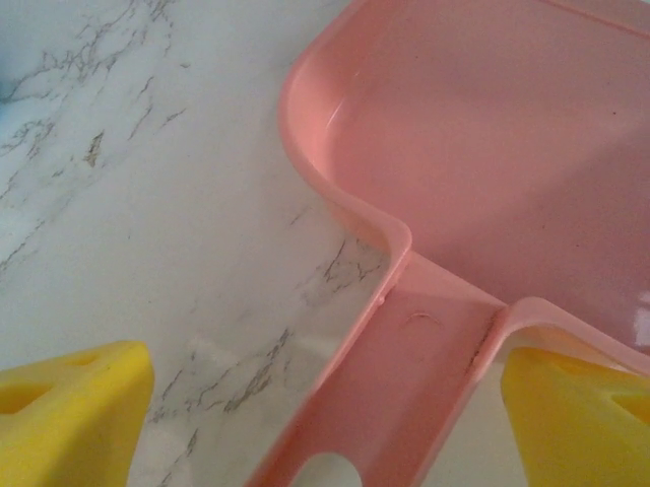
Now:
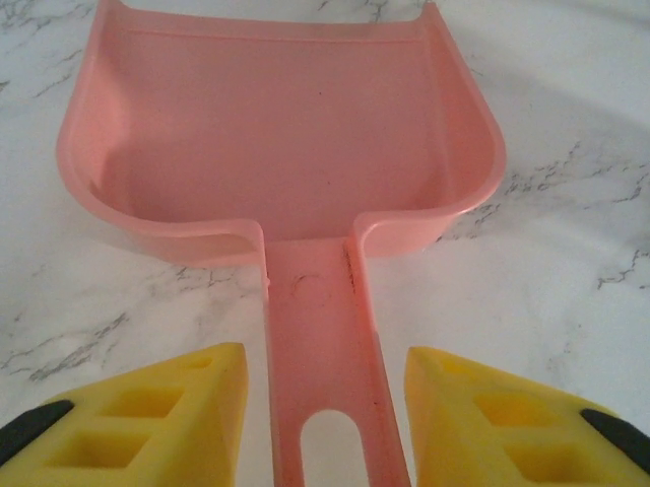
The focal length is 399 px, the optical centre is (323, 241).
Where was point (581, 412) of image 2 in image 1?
on the gripper
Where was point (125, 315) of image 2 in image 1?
[292, 327]
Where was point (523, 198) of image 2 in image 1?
out of view
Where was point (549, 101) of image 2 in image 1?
out of view
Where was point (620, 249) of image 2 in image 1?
out of view
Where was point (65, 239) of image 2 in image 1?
[206, 270]
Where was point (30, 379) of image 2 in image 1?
[225, 412]
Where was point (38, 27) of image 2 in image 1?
[108, 70]
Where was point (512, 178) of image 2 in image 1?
out of view
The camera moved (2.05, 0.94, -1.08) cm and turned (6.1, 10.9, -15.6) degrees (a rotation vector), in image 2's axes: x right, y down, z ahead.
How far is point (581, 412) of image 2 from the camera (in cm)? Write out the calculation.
Match in image 1: it moves with the camera, so can't triangulate
Depth by eye ≈ 6.5 cm
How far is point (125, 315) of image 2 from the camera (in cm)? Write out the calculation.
Match in image 1: (292, 327)
Lens distortion: small
Corrected for the turn = (292, 327) rotated by (-6.1, -10.9, 15.6) degrees = (182, 353)
Shift in x = 182 − 125 = 57 px
Pixels from centre = 182 − 323 = -141 px
Depth = (focal length × move right − pixels from centre × move ahead) / shift = (399 × 2.05 − (-141) × (-1.08)) / 57 = (817.95 − 152.28) / 57 = 665.67 / 57 = 11.7 cm
